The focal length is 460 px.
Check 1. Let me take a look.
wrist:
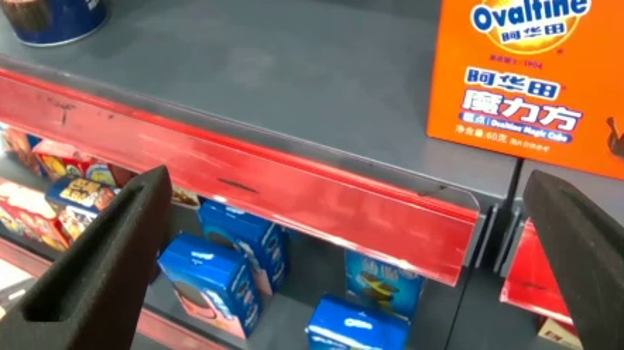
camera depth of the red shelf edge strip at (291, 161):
9.6 inches
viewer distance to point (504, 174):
8.7 inches
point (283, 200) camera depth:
10.1 inches
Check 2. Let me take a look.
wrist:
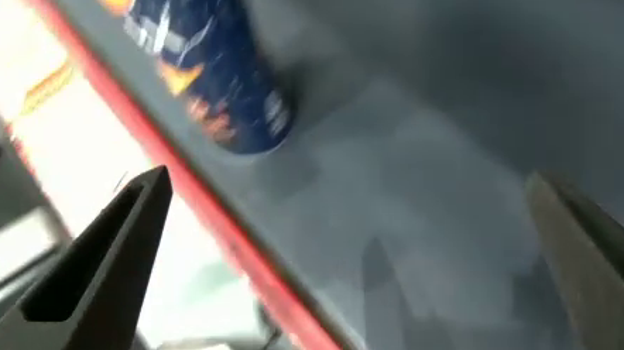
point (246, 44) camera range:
9.7 inches
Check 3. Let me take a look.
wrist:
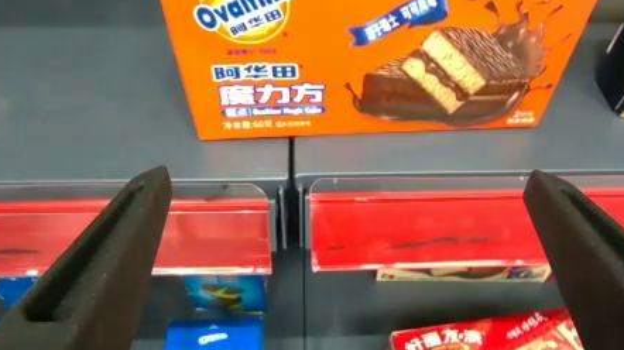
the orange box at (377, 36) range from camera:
8.0 inches
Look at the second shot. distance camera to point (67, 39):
16.4 inches
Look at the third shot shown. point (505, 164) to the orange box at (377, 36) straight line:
3.6 inches
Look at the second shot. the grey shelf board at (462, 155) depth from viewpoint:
11.8 inches
